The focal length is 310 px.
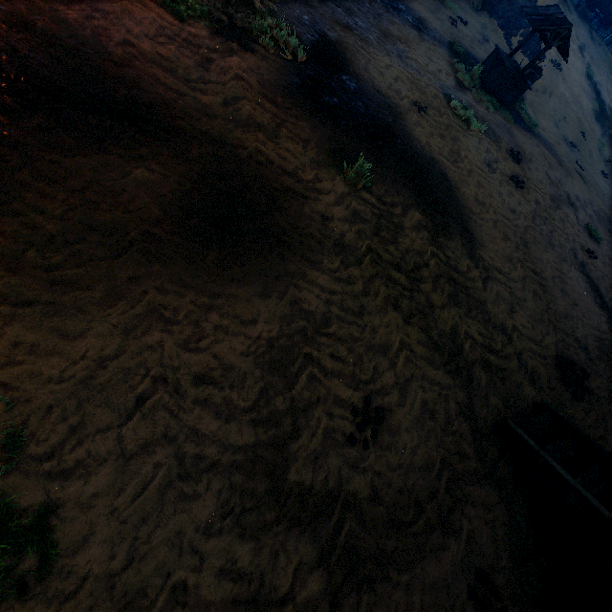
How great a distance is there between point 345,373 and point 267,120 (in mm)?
3664

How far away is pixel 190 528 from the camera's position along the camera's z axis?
2.18 m

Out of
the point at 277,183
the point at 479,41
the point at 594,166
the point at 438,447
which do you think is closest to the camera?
the point at 438,447

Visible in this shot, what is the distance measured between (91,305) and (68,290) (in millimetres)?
209

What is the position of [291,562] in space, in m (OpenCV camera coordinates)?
(-0.12, 2.01, 2.40)

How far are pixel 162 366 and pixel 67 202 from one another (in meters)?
1.71

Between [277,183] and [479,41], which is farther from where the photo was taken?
[479,41]

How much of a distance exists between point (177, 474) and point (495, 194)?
8.45 meters

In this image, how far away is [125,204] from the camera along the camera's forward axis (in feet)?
9.68

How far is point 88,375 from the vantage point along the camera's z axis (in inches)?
90.4

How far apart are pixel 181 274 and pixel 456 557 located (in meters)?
3.92

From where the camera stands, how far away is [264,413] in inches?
107

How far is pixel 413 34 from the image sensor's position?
936 cm

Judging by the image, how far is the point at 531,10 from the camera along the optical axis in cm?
967

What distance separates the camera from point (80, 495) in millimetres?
2020

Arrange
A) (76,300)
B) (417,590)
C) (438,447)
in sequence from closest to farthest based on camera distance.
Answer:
(76,300)
(417,590)
(438,447)

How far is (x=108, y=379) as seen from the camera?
234cm

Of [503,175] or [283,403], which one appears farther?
[503,175]

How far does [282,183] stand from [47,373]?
3.19m

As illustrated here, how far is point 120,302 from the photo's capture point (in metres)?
2.59

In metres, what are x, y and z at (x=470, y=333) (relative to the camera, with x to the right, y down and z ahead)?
(2.52, 0.42, 4.68)

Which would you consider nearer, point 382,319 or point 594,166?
point 382,319

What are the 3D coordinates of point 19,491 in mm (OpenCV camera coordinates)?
(-1787, 1160, 1909)
